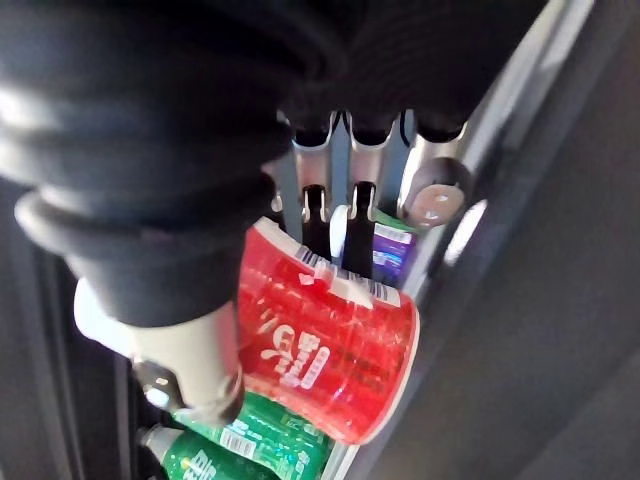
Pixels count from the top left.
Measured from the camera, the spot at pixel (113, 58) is 4cm away.
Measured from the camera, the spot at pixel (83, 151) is 5cm away.
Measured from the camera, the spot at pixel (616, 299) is 25cm away.
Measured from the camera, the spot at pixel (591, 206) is 23cm away.
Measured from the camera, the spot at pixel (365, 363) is 14cm away.
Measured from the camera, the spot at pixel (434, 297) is 31cm away.
